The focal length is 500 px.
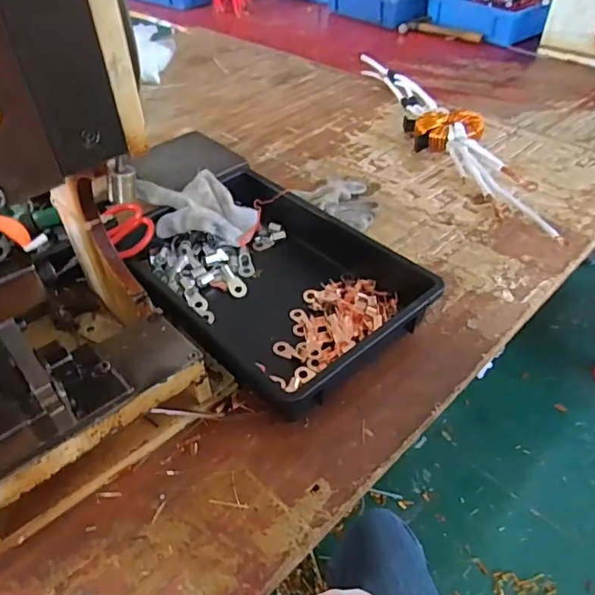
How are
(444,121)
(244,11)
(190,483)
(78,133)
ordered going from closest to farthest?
(78,133)
(190,483)
(444,121)
(244,11)

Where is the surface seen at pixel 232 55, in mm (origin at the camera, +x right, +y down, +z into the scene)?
(-169, -610, 1330)

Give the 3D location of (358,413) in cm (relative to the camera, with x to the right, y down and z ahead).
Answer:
(6.4, 12.3, 52.1)

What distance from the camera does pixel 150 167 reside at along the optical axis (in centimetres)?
86.4

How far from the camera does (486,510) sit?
3.944 ft

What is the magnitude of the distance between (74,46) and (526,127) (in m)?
0.94

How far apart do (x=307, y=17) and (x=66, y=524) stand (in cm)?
169.0

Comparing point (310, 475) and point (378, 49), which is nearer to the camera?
point (310, 475)

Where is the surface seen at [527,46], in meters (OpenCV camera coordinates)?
(0.596, -0.646, 1.397)

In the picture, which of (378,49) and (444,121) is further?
(378,49)

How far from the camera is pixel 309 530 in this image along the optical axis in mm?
435

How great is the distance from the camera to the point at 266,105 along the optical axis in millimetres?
1087

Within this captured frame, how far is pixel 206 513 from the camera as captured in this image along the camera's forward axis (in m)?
0.44

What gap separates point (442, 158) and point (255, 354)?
0.55 meters

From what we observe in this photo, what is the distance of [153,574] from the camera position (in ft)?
1.34

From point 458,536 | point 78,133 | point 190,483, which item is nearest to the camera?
point 78,133

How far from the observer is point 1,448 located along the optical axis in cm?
37.2

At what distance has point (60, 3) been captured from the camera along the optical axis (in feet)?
0.89

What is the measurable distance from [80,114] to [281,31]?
1.52 m

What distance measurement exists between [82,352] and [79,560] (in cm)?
18.4

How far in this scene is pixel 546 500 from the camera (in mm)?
1224

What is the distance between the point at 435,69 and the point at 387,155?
0.47 metres
